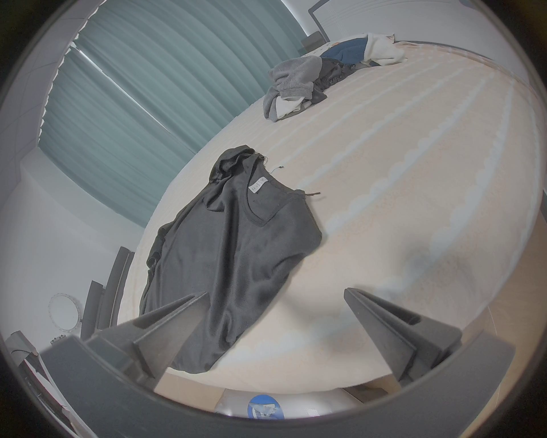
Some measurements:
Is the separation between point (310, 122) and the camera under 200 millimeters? no
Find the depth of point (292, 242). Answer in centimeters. The camera is 13.5 centimeters from point (292, 242).
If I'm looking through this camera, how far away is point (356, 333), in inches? Maybe 3.2 inches.
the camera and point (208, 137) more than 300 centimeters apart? no
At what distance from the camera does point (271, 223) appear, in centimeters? Approximately 17.1 centimeters.
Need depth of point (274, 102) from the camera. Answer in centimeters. I'd say 37.7 centimeters.
